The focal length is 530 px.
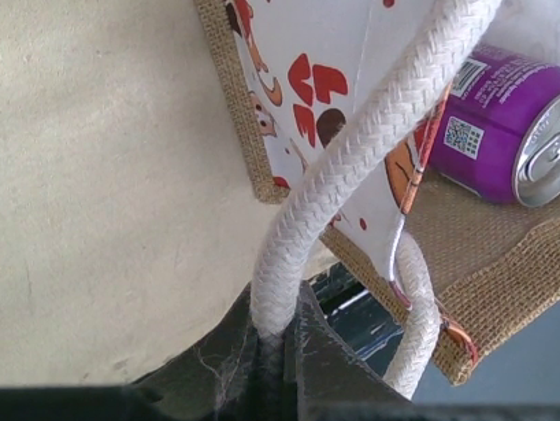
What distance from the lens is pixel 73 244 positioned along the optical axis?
0.834ft

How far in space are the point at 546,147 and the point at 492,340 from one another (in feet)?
0.283

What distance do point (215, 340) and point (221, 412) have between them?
1.44 inches

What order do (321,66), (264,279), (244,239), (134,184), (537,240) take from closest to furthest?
(264,279), (321,66), (537,240), (134,184), (244,239)

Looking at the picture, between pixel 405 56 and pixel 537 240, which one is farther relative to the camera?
pixel 537 240

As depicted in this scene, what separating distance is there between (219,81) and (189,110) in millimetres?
20

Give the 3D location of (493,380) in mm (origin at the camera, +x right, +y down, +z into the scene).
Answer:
(245, 194, 598)

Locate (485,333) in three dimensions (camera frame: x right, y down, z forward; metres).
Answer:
(0.075, 0.045, 0.192)

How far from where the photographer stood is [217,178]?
279mm

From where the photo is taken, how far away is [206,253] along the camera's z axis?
299 millimetres

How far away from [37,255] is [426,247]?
0.174m

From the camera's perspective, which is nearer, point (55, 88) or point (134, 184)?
point (55, 88)

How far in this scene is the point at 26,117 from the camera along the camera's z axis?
216 millimetres

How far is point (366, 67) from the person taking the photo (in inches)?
5.44

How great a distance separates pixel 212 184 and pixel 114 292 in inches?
2.97

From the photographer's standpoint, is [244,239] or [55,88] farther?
[244,239]

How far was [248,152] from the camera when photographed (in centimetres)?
28.0

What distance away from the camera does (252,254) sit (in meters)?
0.318

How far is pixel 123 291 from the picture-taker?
28.2cm

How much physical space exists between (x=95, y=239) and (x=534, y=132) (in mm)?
202

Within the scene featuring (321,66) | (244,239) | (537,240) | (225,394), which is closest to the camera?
(225,394)

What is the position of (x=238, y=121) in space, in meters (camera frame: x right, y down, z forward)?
(-0.020, -0.044, 0.267)

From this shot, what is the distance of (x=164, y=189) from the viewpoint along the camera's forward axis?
0.873ft
